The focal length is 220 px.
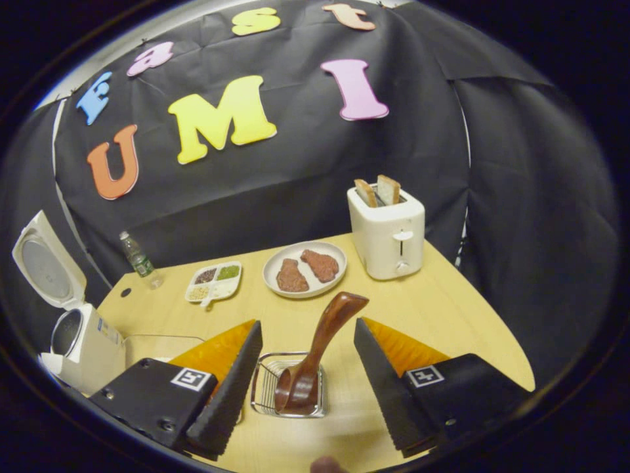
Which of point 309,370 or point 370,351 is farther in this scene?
point 309,370

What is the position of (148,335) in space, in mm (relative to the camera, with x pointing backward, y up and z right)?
(-332, -270, -400)

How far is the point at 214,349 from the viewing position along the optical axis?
0.09 metres

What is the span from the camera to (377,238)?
358 mm

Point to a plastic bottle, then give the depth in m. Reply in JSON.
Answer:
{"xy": [137, 257], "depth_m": 0.460}

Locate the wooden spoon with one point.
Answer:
(315, 355)

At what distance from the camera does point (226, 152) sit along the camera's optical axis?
22.86 inches

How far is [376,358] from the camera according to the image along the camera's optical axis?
0.318ft

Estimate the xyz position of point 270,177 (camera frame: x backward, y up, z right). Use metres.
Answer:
(-0.625, 0.212, -0.139)

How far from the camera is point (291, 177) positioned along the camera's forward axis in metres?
0.63

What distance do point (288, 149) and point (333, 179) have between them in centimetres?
17.9

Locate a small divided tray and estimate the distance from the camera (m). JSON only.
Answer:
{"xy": [214, 281], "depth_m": 0.501}

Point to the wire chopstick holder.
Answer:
[266,387]

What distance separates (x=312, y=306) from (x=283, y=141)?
0.54m

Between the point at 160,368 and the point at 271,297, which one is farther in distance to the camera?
the point at 271,297

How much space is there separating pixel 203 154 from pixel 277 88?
0.35 metres

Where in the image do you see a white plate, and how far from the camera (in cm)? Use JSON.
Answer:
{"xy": [306, 270], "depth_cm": 49.2}

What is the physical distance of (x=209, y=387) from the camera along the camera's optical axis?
0.186 feet

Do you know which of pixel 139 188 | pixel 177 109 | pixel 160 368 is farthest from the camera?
pixel 139 188

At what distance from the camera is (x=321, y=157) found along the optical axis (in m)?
0.62

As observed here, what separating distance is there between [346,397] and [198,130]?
849 millimetres

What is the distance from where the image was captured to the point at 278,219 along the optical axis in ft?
2.24
